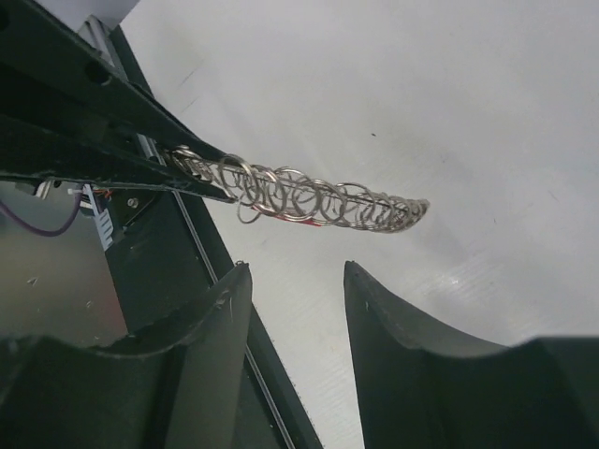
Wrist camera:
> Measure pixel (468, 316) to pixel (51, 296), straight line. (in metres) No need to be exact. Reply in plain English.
From pixel (468, 316) to pixel (51, 296) it is 0.54 metres.
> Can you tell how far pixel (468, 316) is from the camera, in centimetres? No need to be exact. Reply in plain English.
The z-distance from the camera to pixel (468, 316) is 28 centimetres.
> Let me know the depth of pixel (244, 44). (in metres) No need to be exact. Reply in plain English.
The depth of pixel (244, 44) is 0.45 metres.
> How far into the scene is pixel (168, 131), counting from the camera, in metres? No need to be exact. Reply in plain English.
Along the camera's viewing axis, pixel (168, 131) is 0.16 metres out.
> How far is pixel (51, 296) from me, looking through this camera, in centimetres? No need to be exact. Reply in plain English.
From the viewpoint of this photo, pixel (51, 296) is 51 centimetres away.
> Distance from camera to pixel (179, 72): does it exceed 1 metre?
No.
